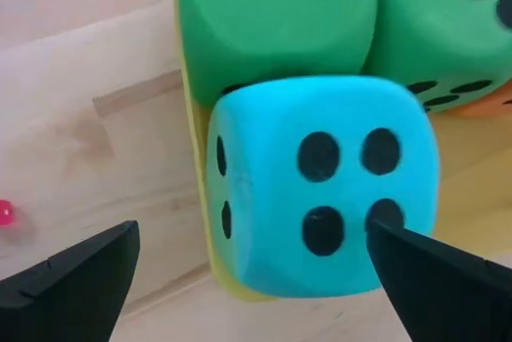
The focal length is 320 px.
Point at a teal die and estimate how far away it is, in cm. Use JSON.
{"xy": [322, 213], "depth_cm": 10.8}
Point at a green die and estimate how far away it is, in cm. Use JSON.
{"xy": [273, 37], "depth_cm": 11.7}
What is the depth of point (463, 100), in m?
0.174
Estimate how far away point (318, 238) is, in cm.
10.8
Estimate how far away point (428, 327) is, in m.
0.080
